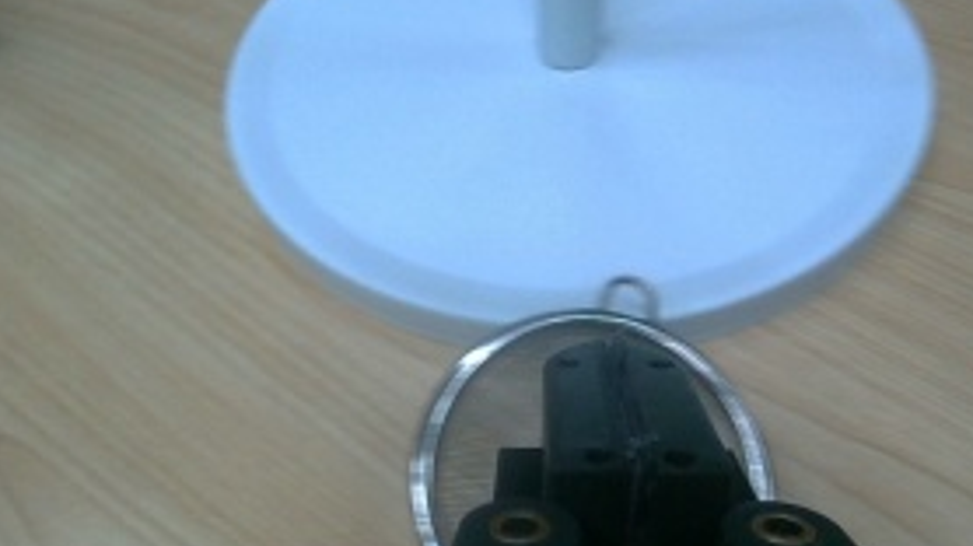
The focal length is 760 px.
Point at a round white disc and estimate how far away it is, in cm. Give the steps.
Pixel: (579, 127)
Edge pixels: (229, 145), (925, 145)
Size in the image = 925 - 229 = 696 px
Real size ≈ 19.1 cm
Depth = focal length × real size / size in the image = 760 × 19.1 / 696 = 20.9 cm
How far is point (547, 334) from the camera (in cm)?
17.4
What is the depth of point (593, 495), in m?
0.081
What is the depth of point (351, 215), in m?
0.200
